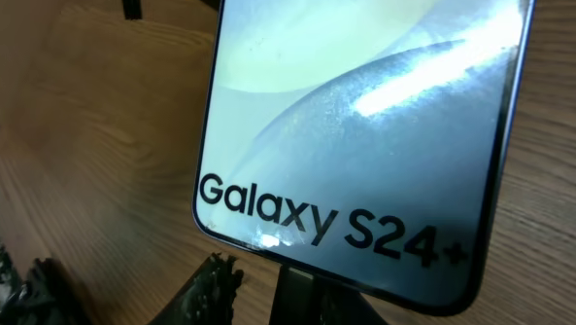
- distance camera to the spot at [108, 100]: 18.3 inches
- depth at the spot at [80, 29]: 22.9 inches
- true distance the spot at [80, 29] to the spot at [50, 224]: 14.7 inches
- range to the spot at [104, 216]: 15.6 inches
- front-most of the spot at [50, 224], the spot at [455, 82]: the spot at [455, 82]
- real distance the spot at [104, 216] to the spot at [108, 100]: 7.1 inches
